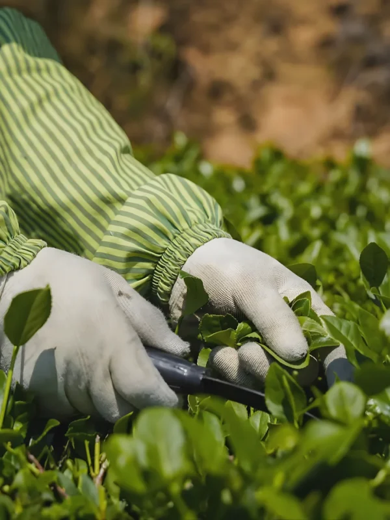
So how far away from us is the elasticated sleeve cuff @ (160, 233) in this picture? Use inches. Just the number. 34.0
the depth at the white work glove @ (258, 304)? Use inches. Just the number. 31.1
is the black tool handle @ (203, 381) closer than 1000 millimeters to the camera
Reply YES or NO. YES.
